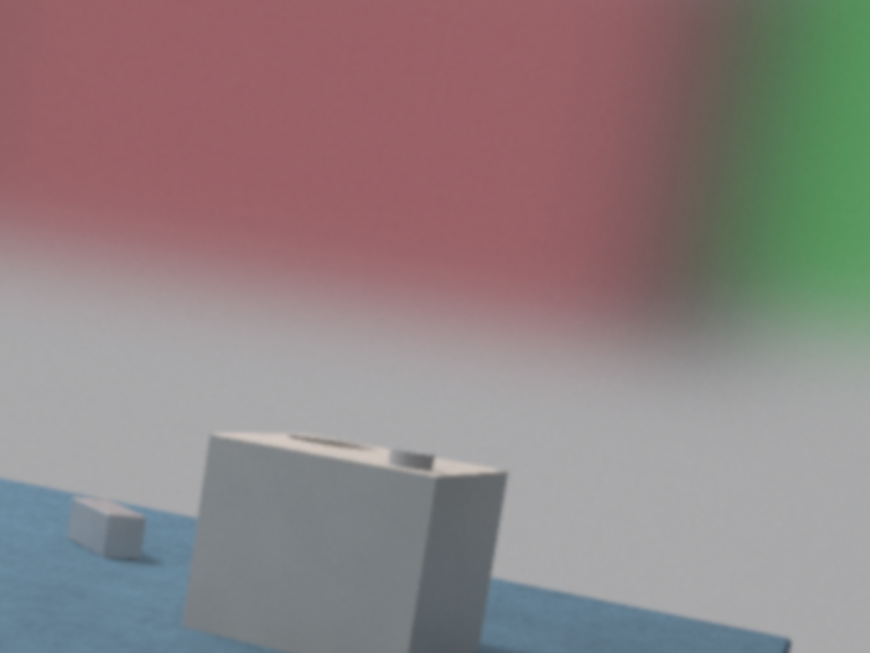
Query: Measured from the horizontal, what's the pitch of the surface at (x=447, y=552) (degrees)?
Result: ~90°
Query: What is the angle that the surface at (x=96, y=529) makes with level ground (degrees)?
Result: ~89°
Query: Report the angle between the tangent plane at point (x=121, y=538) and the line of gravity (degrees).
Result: ~0°
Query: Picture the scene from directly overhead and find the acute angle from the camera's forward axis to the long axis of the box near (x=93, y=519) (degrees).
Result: ~34°
